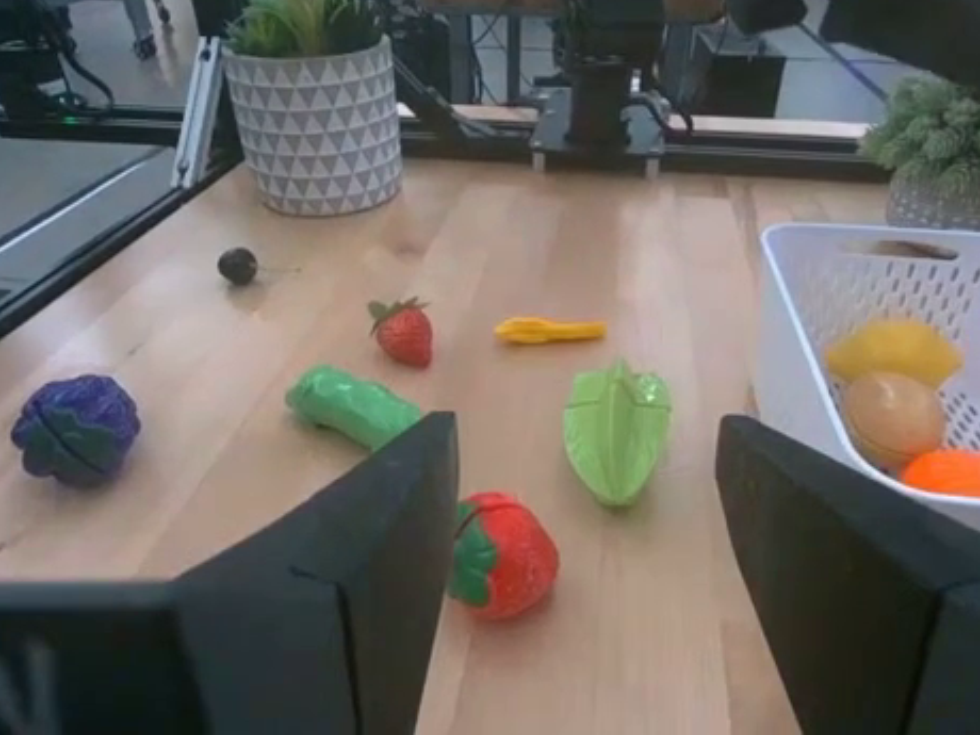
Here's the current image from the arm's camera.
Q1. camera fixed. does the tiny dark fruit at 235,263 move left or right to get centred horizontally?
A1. right

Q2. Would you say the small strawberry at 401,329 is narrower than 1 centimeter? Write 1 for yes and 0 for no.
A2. 0

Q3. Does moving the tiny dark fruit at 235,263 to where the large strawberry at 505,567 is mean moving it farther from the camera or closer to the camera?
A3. closer

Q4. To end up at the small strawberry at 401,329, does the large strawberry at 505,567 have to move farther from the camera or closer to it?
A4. farther

